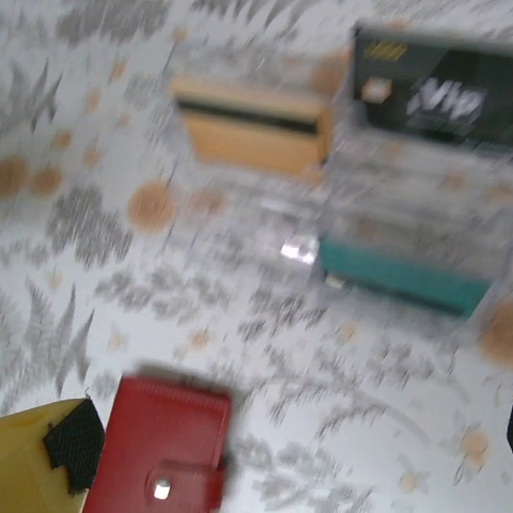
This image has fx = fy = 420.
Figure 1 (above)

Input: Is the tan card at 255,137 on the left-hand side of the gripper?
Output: Yes.
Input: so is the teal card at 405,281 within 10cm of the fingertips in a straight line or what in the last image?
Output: No.
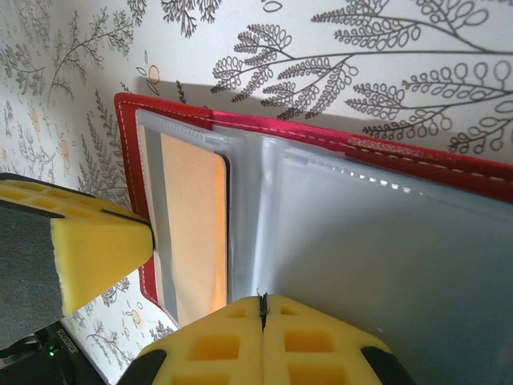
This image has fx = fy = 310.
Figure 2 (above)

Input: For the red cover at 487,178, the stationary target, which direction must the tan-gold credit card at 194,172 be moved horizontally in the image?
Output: right
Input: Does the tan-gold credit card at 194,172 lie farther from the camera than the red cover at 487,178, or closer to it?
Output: farther
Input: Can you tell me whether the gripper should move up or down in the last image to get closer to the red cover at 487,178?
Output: up
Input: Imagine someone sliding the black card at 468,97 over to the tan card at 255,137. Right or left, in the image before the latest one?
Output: left
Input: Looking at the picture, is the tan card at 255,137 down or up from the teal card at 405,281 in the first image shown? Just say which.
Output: up
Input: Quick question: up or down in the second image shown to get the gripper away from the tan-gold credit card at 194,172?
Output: down
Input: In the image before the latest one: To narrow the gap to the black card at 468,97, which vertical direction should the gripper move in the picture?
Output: up
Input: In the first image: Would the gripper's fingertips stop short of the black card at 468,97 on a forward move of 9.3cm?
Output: Yes.
